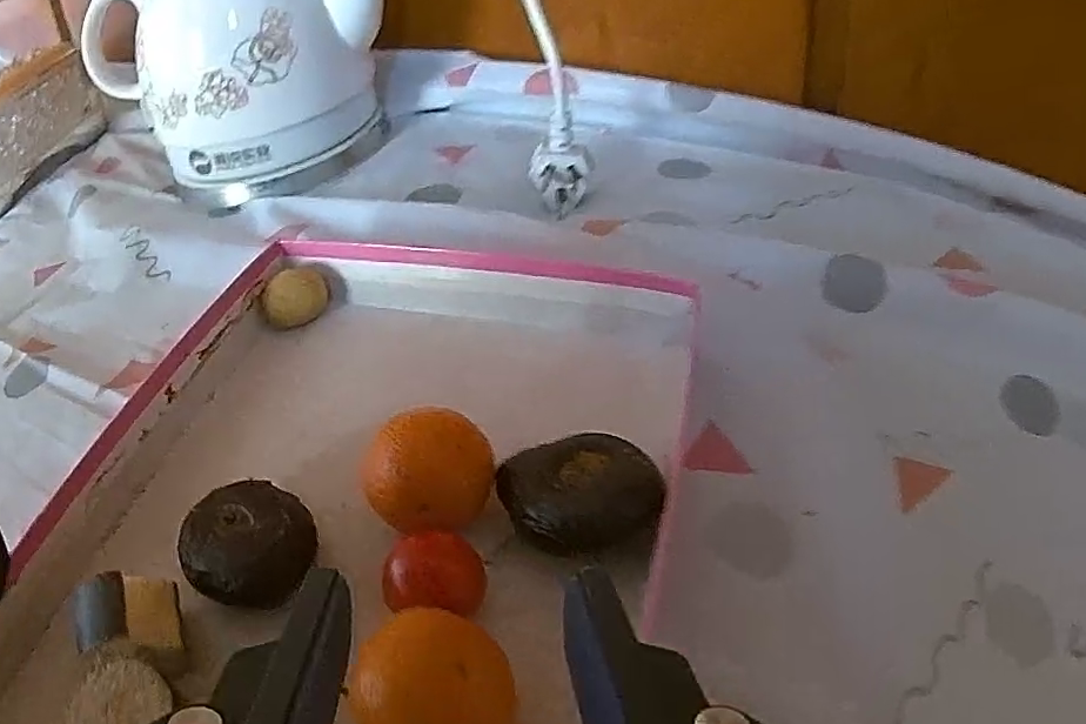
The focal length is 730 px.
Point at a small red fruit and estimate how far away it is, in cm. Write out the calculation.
Pixel: (431, 572)
Edges: (384, 568), (487, 577)
Apparent span = √((487 - 384)² + (577 - 568)²) = 103 px
Actual span ≈ 2.8 cm
Depth = focal length × actual span / apparent span = 730 × 2.8 / 103 = 19.8 cm
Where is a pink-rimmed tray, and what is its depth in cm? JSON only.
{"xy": [663, 520], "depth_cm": 18.6}
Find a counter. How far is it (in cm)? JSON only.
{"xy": [1001, 420], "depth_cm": 23.7}
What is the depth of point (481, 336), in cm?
29.4
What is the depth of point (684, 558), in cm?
21.2
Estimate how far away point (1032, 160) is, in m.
0.33
